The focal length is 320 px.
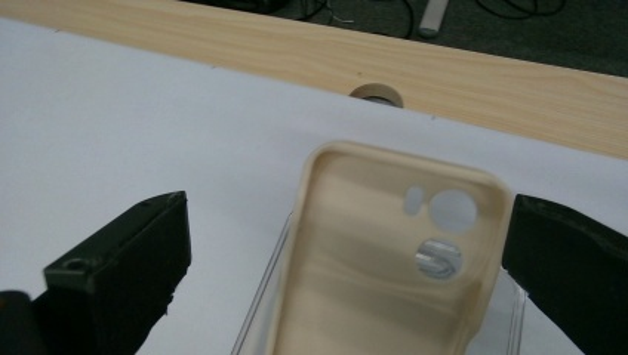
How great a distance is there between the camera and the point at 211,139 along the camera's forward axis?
0.861ft

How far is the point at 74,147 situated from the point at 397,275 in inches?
11.43

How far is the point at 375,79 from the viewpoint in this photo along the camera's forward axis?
0.28 meters

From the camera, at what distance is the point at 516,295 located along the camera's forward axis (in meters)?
0.18

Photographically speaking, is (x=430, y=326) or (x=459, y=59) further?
(x=459, y=59)

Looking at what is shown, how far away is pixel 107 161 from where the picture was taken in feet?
0.89

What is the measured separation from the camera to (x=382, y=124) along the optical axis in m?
0.24

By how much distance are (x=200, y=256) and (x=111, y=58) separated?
0.785ft

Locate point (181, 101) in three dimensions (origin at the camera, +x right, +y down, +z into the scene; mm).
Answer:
(-117, -68, 285)

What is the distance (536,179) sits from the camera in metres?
0.21

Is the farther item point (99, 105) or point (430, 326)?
point (99, 105)

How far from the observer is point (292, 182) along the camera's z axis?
23.5 centimetres

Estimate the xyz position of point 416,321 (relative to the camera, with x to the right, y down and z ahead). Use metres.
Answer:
(0.060, 0.083, 0.185)

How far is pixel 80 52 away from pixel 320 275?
0.34 meters

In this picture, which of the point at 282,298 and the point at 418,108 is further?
the point at 418,108

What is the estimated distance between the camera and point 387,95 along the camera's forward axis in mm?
282

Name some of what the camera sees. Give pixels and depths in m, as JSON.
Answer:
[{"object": "phone case", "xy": [385, 259], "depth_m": 0.198}]
